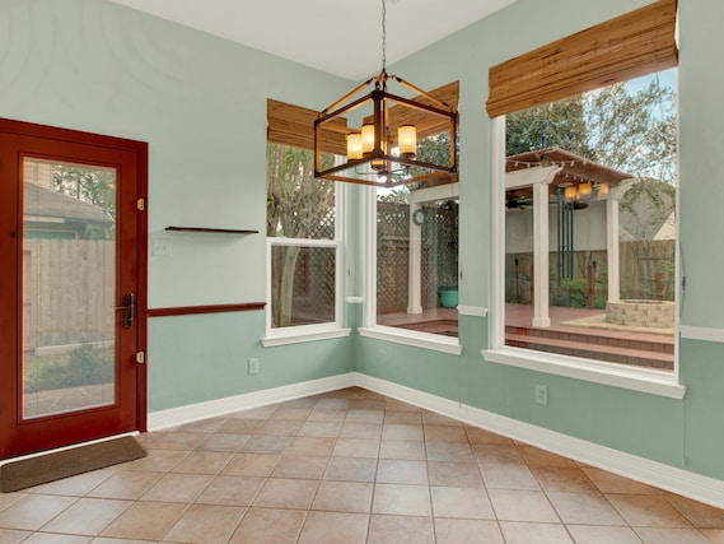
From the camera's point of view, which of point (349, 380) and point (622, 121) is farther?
point (349, 380)

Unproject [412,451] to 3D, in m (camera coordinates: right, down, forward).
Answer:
(0.34, 1.18, 2.95)

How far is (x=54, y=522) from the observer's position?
215 cm

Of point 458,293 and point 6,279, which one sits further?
point 458,293

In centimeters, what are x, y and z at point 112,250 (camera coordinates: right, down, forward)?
(-176, -15, 318)

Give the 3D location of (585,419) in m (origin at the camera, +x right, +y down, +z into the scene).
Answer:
(1.40, 0.92, 2.78)

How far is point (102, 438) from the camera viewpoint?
10.3 ft

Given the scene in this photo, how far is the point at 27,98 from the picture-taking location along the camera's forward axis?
2.84m

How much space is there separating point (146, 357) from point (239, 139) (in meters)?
1.87

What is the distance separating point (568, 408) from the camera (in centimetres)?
287

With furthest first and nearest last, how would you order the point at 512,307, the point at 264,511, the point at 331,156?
the point at 331,156
the point at 512,307
the point at 264,511

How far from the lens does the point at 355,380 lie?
4.54 meters

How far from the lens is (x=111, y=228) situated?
3.17 m

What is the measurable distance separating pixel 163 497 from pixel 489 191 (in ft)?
9.30

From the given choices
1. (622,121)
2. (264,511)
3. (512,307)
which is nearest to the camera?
(264,511)

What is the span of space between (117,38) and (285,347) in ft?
8.80

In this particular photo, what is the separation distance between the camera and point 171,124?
3396mm

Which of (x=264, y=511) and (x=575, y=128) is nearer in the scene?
(x=264, y=511)

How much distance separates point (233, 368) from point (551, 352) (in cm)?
248

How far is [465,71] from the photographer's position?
137 inches

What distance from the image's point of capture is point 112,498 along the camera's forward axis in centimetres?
237

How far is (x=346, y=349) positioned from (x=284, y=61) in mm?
2750

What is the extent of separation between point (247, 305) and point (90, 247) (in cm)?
122
